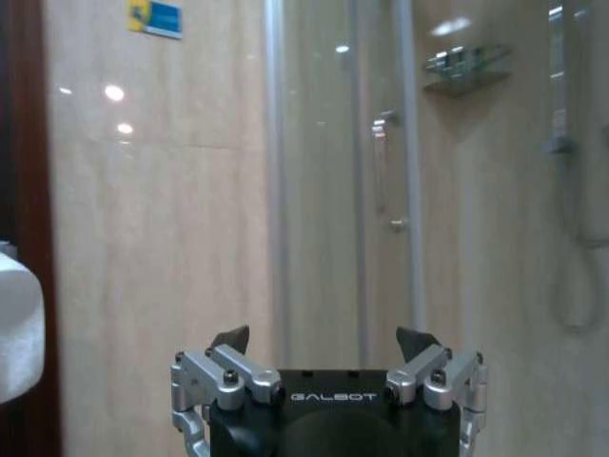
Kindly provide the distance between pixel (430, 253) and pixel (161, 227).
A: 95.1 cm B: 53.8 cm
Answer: A
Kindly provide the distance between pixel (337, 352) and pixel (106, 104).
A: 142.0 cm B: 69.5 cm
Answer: B
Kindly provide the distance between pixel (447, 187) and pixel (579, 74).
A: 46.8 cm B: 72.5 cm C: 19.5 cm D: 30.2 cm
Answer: A
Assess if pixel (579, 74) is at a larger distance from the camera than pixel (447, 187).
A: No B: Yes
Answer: A
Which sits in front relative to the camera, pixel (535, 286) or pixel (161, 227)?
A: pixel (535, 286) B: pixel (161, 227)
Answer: B
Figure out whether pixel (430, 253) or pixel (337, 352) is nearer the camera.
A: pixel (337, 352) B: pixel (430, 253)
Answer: A
